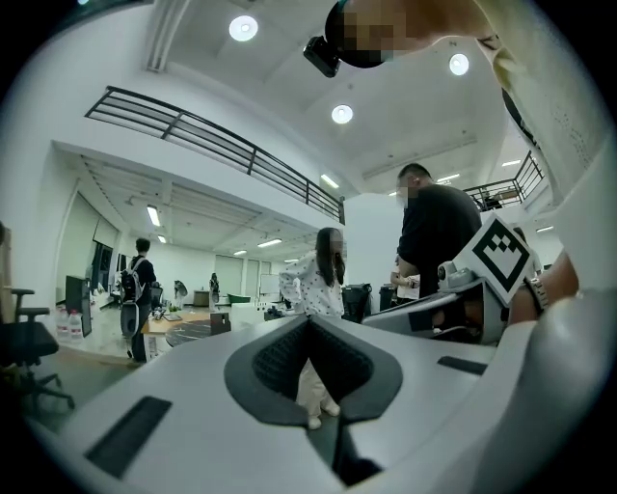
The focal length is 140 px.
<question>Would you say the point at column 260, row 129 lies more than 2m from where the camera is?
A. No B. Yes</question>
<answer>B</answer>
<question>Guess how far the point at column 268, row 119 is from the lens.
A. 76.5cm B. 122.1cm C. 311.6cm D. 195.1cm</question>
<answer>C</answer>
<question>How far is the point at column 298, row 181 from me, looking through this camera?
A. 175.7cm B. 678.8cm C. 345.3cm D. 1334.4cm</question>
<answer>C</answer>
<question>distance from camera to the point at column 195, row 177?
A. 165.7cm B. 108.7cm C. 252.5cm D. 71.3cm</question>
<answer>A</answer>
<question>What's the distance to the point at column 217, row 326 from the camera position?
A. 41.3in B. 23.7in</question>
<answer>A</answer>
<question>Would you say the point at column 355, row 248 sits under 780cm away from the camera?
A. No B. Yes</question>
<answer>B</answer>
